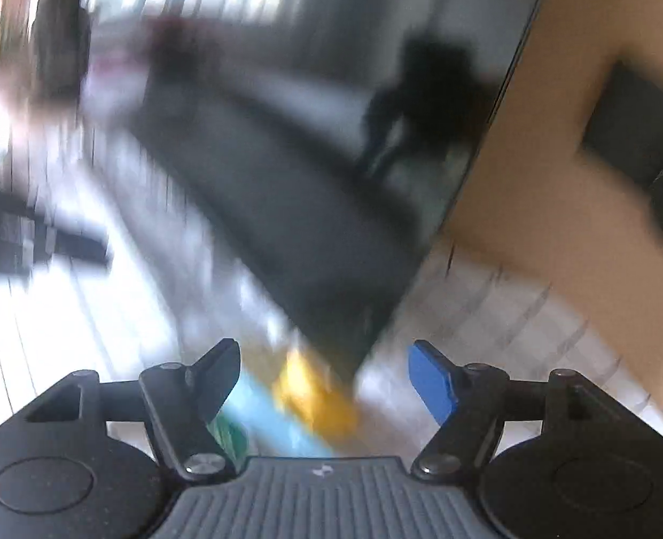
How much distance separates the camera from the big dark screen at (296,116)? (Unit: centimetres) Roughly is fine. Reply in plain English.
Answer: The distance between the lens and the big dark screen at (296,116) is 24 cm.
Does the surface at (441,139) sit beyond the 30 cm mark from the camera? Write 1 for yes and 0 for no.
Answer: 0
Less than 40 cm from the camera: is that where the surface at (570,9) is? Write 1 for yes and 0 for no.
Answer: 1
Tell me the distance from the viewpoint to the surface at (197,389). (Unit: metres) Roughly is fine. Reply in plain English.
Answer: The surface at (197,389) lies at roughly 0.08 m from the camera.
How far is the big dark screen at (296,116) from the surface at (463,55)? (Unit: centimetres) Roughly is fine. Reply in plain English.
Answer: Going straight from the big dark screen at (296,116) to the surface at (463,55) covers 12 cm.
